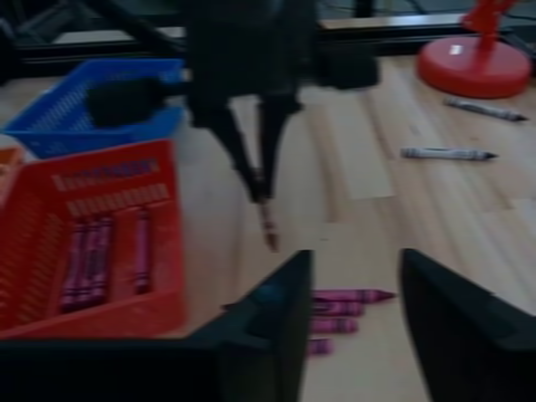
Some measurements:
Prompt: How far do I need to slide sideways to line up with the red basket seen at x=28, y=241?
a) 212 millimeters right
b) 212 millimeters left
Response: b)

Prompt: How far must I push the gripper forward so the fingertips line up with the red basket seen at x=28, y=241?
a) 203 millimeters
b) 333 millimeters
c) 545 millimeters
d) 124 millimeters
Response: d)

